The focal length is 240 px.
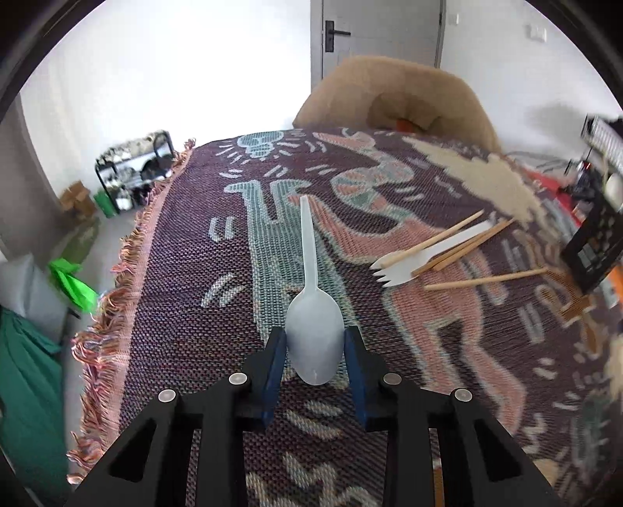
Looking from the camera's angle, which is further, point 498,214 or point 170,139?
point 170,139

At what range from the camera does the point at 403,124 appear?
0.522 m

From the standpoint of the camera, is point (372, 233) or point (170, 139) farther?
point (170, 139)

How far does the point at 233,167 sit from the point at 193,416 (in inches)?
11.47

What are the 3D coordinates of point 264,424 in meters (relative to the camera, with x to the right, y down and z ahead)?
(-0.015, 0.047, 0.062)

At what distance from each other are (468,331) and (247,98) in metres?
1.630

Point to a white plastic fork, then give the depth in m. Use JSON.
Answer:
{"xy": [425, 256], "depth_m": 0.178}

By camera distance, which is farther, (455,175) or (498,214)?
(455,175)

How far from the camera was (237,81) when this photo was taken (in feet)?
3.542

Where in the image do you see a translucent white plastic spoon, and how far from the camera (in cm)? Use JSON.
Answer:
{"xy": [314, 332], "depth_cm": 11.9}

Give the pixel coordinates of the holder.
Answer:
(596, 250)

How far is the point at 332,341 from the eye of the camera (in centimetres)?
12.0

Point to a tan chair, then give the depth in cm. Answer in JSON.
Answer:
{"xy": [393, 94], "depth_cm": 48.0}

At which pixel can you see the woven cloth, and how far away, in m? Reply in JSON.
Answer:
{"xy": [218, 312], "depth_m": 0.155}

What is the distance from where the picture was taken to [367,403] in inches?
2.64

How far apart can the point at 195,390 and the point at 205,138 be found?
1727 mm

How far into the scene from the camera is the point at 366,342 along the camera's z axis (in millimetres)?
143

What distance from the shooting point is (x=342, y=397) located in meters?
0.123

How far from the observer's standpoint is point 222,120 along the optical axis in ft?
4.198

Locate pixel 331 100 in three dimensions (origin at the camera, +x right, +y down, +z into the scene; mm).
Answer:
(46, -427, 488)

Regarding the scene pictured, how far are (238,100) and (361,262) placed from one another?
156.1 centimetres

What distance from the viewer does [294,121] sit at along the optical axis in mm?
560
